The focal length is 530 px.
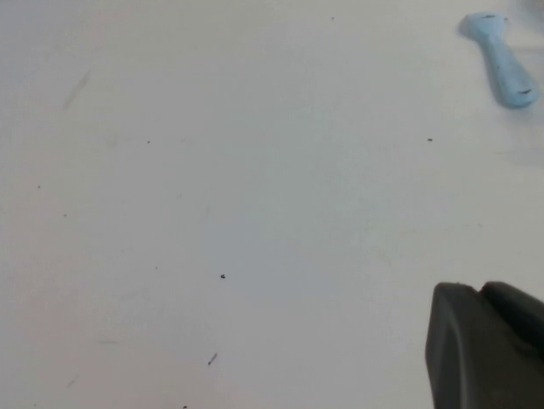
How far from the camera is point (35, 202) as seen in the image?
0.405 metres

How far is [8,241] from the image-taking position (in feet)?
1.237

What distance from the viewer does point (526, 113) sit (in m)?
0.379

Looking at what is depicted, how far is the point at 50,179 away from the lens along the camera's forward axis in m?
0.424

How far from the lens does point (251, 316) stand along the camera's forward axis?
298 millimetres

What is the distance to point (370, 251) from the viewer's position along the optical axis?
316 millimetres

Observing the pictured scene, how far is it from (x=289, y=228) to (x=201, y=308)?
0.076m

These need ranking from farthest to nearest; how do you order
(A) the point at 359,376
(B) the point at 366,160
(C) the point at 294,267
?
(B) the point at 366,160
(C) the point at 294,267
(A) the point at 359,376

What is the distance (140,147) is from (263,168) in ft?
0.370

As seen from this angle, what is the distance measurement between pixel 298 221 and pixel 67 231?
164mm

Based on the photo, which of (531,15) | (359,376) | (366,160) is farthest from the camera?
(531,15)

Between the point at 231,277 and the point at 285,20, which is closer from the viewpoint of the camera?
the point at 231,277

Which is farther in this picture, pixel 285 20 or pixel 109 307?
pixel 285 20

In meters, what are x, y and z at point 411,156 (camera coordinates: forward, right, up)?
(0.371, 0.097, 0.034)

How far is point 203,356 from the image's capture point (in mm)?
285

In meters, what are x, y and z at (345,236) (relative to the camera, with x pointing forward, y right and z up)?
(0.327, 0.046, -0.020)

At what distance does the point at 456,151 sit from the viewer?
366 millimetres

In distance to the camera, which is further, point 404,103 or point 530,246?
point 404,103

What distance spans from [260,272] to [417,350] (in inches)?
3.94

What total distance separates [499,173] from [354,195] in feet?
0.305

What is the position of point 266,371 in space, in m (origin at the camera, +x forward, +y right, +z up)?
(0.273, -0.003, -0.086)

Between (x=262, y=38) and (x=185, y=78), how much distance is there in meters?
0.094

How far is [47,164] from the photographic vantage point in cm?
44.0
